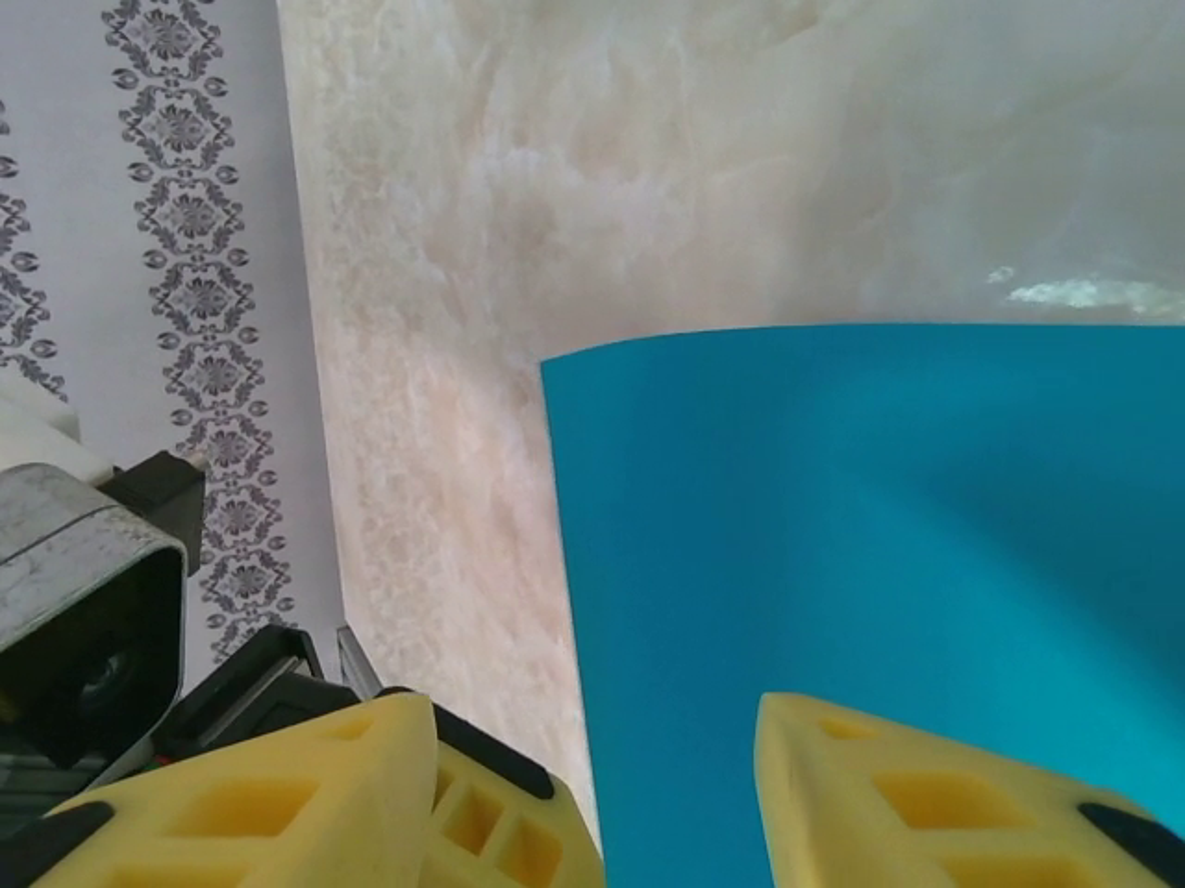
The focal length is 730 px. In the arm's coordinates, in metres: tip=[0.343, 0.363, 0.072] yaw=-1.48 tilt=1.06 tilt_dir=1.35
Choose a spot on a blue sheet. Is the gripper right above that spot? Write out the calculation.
Blue sheet: at (919, 526)
Where the gripper would land: (902, 625)
Gap right in the picture ≈ 0.003 m
Gap up in the picture ≈ 0.019 m
Picture right, in the arm's axes = (cos(yaw), sin(yaw)) = (cos(-1.48), sin(-1.48)) = (0.091, -0.996)
Picture up, in the arm's axes = (-sin(yaw), cos(yaw)) = (0.996, 0.091)
Move = gap right * picture right + gap up * picture up = 0.003 * (0.091, -0.996) + 0.019 * (0.996, 0.091) = (0.019, -0.001) m
Goal = tip + move = (0.343, 0.363) + (0.019, -0.001) = (0.362, 0.362) m
Length of the move = sqrt(0.019^2 + (-0.001)^2) = 0.019 m
Lined up (within 0.02 m)? 0.019 < 0.02, so yes
